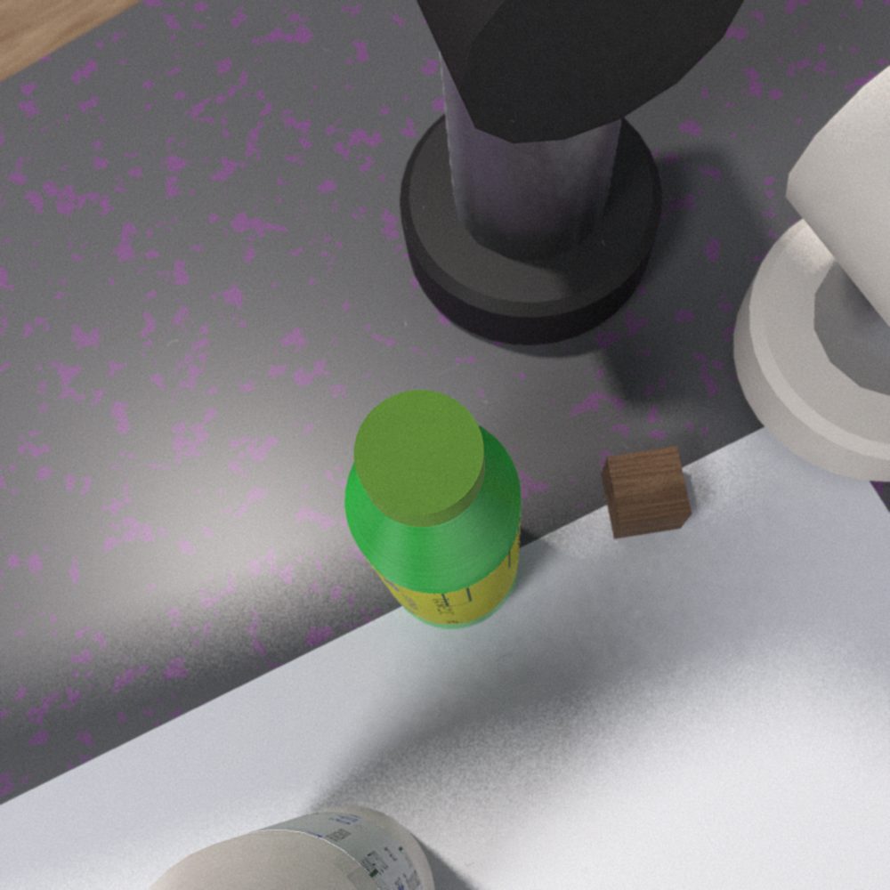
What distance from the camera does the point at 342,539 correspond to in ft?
1.259

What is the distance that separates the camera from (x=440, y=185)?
15.11 inches

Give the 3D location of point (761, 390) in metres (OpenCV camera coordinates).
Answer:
(0.113, -0.020, 0.368)

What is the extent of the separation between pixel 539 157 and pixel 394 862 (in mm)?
206

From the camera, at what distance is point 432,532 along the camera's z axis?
253 mm

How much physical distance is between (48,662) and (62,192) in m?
0.194

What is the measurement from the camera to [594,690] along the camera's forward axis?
363 mm

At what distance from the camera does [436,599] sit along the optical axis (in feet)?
0.977

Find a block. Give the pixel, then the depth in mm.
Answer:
(645, 492), 356 mm

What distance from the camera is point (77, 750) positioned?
1.206 ft

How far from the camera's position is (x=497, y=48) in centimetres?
23.1

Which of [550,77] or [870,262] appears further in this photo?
[870,262]

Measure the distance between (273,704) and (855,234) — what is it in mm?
245

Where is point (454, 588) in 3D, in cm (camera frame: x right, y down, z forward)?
(0.3, 3.9, 28.3)

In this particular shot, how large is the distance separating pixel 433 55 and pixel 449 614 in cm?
24.7

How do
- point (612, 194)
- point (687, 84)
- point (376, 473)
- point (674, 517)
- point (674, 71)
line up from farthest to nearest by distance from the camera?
point (687, 84)
point (612, 194)
point (674, 517)
point (674, 71)
point (376, 473)

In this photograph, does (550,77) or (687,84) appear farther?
(687,84)

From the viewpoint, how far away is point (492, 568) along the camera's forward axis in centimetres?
28.3
